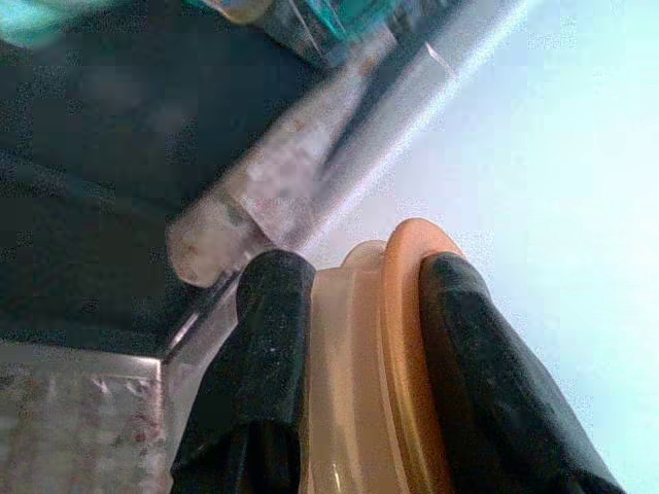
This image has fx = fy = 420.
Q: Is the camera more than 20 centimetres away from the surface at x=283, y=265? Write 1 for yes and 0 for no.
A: 0
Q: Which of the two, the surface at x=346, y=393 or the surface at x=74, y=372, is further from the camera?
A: The surface at x=74, y=372, I'd say.
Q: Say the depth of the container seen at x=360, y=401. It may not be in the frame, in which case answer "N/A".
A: 6.9 centimetres from the camera.
